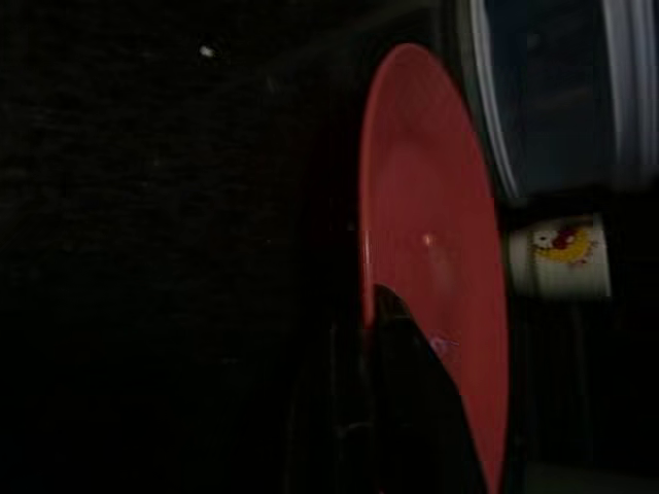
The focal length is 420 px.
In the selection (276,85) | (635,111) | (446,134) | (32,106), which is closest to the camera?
(32,106)

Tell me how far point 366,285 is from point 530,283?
330 mm

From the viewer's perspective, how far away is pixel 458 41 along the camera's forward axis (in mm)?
329

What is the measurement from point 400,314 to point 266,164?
0.196 feet

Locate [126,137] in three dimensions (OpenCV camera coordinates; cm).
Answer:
(-4.1, -2.1, 8.3)

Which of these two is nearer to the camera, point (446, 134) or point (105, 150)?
point (105, 150)

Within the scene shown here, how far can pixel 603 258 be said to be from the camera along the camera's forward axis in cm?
34.1

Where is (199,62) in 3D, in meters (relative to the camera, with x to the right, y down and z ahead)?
(-0.032, -0.044, 0.101)

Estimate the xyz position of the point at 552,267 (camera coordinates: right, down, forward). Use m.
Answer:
(0.195, 0.022, 0.361)

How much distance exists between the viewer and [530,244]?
1.218 ft

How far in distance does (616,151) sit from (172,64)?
33.9cm

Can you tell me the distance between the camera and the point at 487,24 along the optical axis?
1.099 ft

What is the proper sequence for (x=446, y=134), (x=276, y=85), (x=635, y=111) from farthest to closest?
(x=635, y=111) > (x=446, y=134) > (x=276, y=85)

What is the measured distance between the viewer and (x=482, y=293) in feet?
0.780

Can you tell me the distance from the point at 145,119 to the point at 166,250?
1.10 inches

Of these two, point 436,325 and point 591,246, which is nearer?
point 436,325

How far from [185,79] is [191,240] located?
3.8 cm

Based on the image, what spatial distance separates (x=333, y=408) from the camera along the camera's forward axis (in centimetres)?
6.8

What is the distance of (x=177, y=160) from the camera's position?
9.3 centimetres

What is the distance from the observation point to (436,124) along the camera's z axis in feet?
0.649

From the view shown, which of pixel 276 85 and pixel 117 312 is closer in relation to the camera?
pixel 117 312

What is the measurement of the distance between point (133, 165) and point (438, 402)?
0.073 metres

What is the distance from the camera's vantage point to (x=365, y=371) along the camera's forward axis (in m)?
0.077
